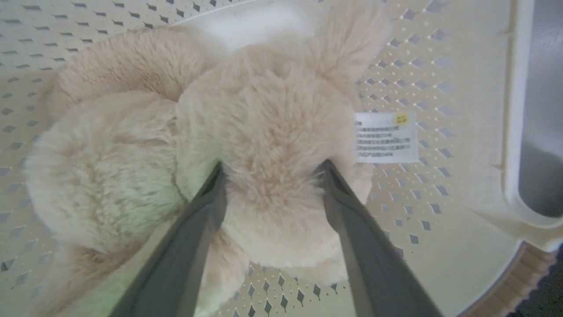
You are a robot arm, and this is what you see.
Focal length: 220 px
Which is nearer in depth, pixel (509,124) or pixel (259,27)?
Pixel (509,124).
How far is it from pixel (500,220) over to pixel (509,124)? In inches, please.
About 1.9 inches.
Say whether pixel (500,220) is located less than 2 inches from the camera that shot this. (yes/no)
No.
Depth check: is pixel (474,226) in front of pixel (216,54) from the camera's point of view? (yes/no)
Yes.
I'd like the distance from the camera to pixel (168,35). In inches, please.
About 6.4 inches.
